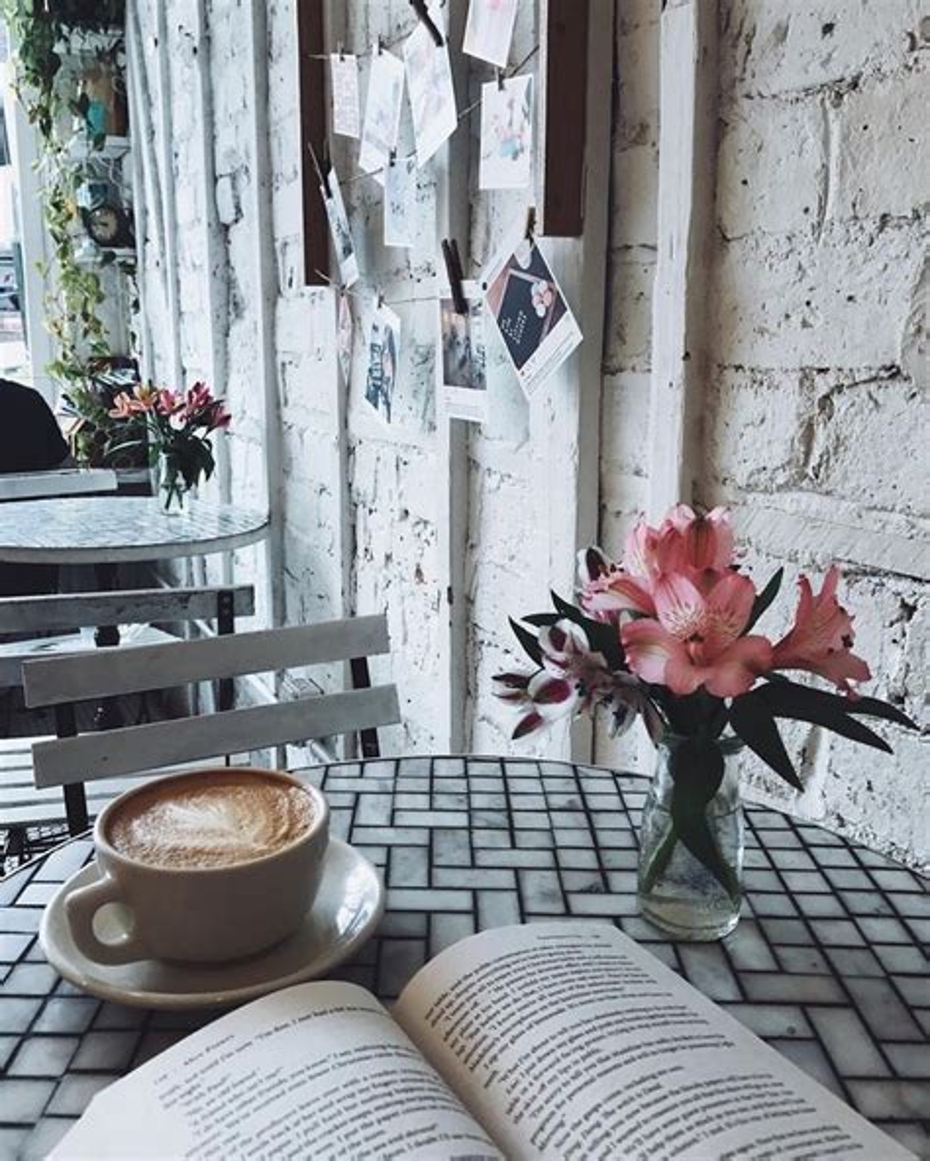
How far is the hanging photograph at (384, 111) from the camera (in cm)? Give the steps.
Edges: (389, 51), (375, 175)
True span ~ 19.4 cm
Apparent span = sqrt((389 - 375)**2 + (175 - 51)**2) = 125 px
Focal length ~ 1090 px
Distance from the camera = focal length * true span / apparent span = 1090 * 19.4 / 125 = 169.2 cm
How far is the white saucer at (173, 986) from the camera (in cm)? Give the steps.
Edges: (41, 948), (384, 911)
True span ~ 20.6 cm
Apparent span = sqrt((384 - 41)**2 + (948 - 911)**2) = 345 px
Distance from the camera = focal length * true span / apparent span = 1090 * 20.6 / 345 = 65.1 cm
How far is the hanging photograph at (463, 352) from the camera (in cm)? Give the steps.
Edges: (466, 280), (471, 422)
True span ~ 19.5 cm
Apparent span = sqrt((471 - 466)**2 + (422 - 280)**2) = 142 px
Distance from the camera = focal length * true span / apparent span = 1090 * 19.5 / 142 = 149.7 cm
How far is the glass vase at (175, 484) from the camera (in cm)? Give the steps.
Edges: (169, 454), (169, 515)
True span ~ 13.2 cm
Apparent span = 515 - 454 = 61 px
Distance from the camera = focal length * true span / apparent span = 1090 * 13.2 / 61 = 235.9 cm
